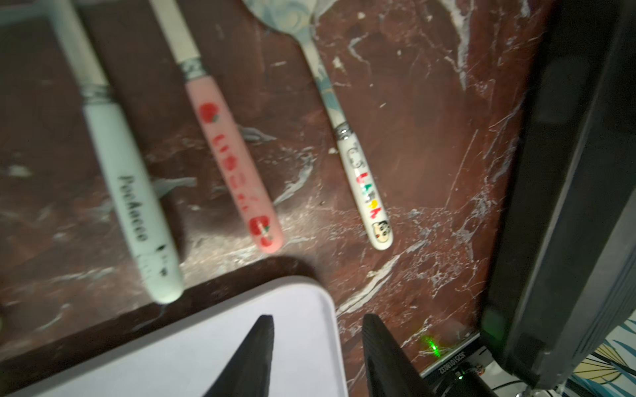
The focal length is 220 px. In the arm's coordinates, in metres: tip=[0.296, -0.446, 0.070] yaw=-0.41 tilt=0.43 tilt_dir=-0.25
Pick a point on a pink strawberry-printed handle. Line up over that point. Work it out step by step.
Pink strawberry-printed handle: at (235, 161)
Going straight down, the gripper lands at: (284, 255)
Error right in the image ≈ -0.021 m
Error up in the image ≈ 0.059 m
Image right, in the arm's axes = (cos(yaw), sin(yaw)) = (cos(-0.41), sin(-0.41)) = (0.917, -0.399)
Image up, in the arm's axes = (-sin(yaw), cos(yaw)) = (0.399, 0.917)
Move = error right × image right + error up × image up = -0.021 × (0.917, -0.399) + 0.059 × (0.399, 0.917) = (0.004, 0.062) m
Target = tip + move = (0.296, -0.446) + (0.004, 0.062) = (0.300, -0.384) m
Distance to move = √(0.004² + 0.062²) = 0.062 m
Lined up to begin with (within 0.02 m)? 0.062 ≥ 0.02, so no
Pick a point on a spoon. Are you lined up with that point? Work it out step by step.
Spoon: at (286, 15)
Going straight down, the gripper lands at: (284, 255)
Error right in the image ≈ 0.007 m
Error up in the image ≈ 0.112 m
Image right, in the arm's axes = (cos(yaw), sin(yaw)) = (cos(-0.41), sin(-0.41)) = (0.917, -0.399)
Image up, in the arm's axes = (-sin(yaw), cos(yaw)) = (0.399, 0.917)
Move = error right × image right + error up × image up = 0.007 × (0.917, -0.399) + 0.112 × (0.399, 0.917) = (0.051, 0.100) m
Target = tip + move = (0.296, -0.446) + (0.051, 0.100) = (0.347, -0.346) m
Distance to move = √(0.051² + 0.100²) = 0.112 m
Lined up (within 0.02 m)? 0.112 ≥ 0.02, so no
